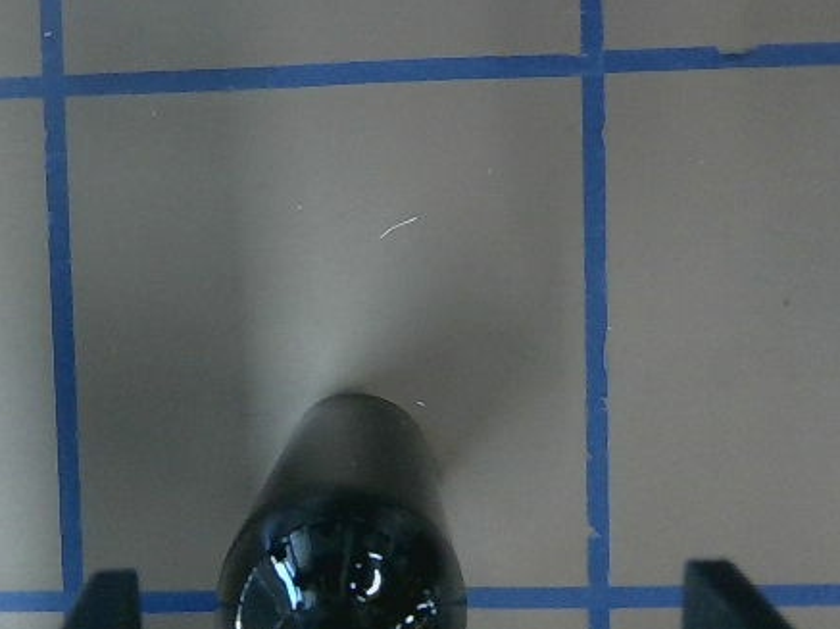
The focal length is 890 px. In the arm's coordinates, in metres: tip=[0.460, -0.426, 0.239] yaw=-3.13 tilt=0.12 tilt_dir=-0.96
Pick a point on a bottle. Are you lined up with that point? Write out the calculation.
Bottle: pixel (341, 583)
Where the gripper would land: (404, 390)
Gap right in the picture ≈ -0.017 m
Gap up in the picture ≈ -0.026 m
Picture right, in the arm's axes = (cos(yaw), sin(yaw)) = (cos(-3.13), sin(-3.13)) = (-1.000, -0.012)
Picture up, in the arm's axes = (-sin(yaw), cos(yaw)) = (0.012, -1.000)
Move = gap right × picture right + gap up × picture up = -0.017 × (-1.000, -0.012) + (-0.026) × (0.012, -1.000) = (0.017, 0.026) m
New position = tip + move = (0.460, -0.426) + (0.017, 0.026) = (0.477, -0.400) m
Distance to move = √(0.017² + 0.026²) = 0.031 m
Lined up (within 0.02 m)? 0.031 ≥ 0.02, so no
